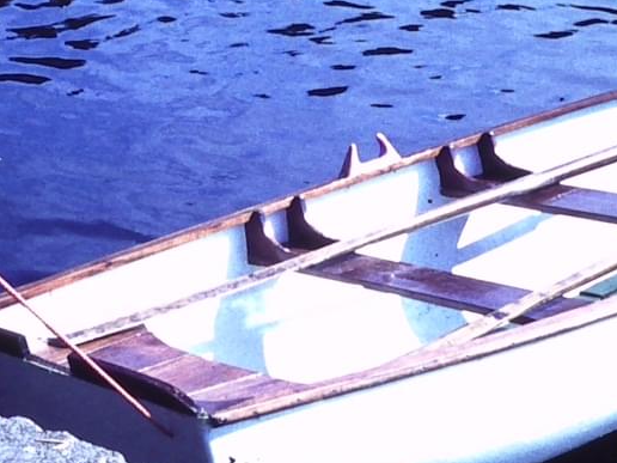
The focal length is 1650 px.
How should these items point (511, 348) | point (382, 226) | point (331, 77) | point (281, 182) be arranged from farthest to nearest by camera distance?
point (331, 77), point (281, 182), point (382, 226), point (511, 348)

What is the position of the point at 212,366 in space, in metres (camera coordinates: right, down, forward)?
(-0.42, 0.59, 7.22)

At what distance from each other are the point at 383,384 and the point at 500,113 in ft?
22.5

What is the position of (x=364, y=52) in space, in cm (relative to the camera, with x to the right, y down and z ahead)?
(51, -164, 1509)

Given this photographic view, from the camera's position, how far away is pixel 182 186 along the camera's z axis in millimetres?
12141

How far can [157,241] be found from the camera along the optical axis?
8.26m

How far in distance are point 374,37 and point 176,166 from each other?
3.67 metres

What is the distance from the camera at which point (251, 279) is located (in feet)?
26.9

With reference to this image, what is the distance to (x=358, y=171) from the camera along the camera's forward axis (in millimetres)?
9536

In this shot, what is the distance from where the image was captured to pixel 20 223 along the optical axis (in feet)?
37.6

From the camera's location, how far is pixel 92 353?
733cm

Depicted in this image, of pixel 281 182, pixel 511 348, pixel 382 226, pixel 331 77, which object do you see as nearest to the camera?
pixel 511 348

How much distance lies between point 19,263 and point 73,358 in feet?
13.6

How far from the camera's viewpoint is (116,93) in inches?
551

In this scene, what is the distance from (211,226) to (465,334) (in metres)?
1.59

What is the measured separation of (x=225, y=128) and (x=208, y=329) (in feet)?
16.7

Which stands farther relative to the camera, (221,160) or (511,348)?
(221,160)

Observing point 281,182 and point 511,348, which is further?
point 281,182

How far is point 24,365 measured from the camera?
7043 mm

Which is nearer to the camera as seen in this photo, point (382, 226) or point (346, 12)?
point (382, 226)

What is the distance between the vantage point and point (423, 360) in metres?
7.19

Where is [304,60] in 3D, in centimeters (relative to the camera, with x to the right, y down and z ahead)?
(-4, -154, 1486)

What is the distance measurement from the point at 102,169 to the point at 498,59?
4.24m
